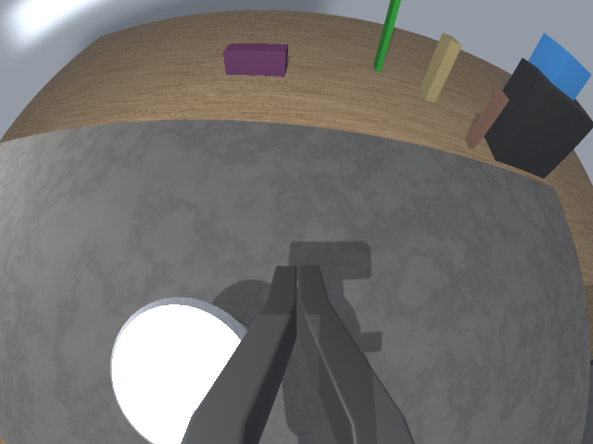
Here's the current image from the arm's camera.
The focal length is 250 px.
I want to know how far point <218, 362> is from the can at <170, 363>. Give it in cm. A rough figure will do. Around 2cm.
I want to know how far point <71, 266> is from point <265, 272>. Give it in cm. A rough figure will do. Around 22cm.
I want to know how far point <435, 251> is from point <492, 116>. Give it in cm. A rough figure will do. Around 194cm.
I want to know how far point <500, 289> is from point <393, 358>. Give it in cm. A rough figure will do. Around 16cm.
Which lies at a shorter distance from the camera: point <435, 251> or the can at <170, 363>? The can at <170, 363>.
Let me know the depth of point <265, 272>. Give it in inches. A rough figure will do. Around 8in.
